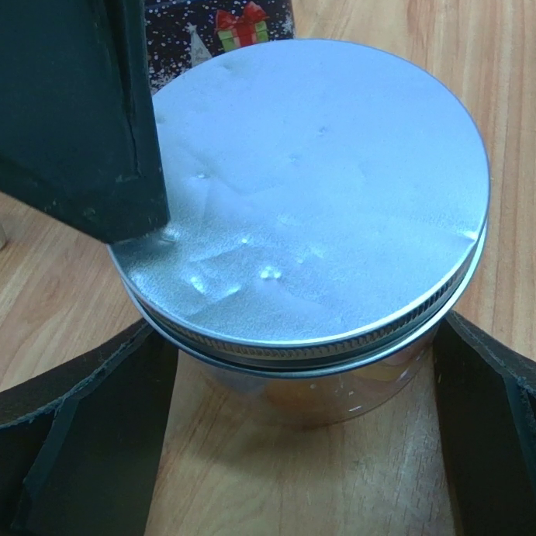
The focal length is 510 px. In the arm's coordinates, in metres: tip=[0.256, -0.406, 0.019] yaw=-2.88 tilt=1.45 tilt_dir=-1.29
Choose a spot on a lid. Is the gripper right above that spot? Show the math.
Lid: at (307, 263)
Going straight down, the gripper lands at: (307, 325)
Error right in the image ≈ 0.008 m
Error up in the image ≈ -0.015 m (as if seen from straight overhead; perspective puts the point's pixel above the landing spot)
Image right, in the arm's axes = (cos(yaw), sin(yaw)) = (cos(-2.88), sin(-2.88)) = (-0.966, -0.259)
Image up, in the arm's axes = (-sin(yaw), cos(yaw)) = (0.259, -0.966)
Move = error right × image right + error up × image up = 0.008 × (-0.966, -0.259) + (-0.015) × (0.259, -0.966) = (-0.012, 0.012) m
New position = tip + move = (0.256, -0.406) + (-0.012, 0.012) = (0.244, -0.394) m
Length of the move = √((-0.012)² + 0.012²) = 0.017 m
Lined up (within 0.02 m)? 0.017 < 0.02, so yes
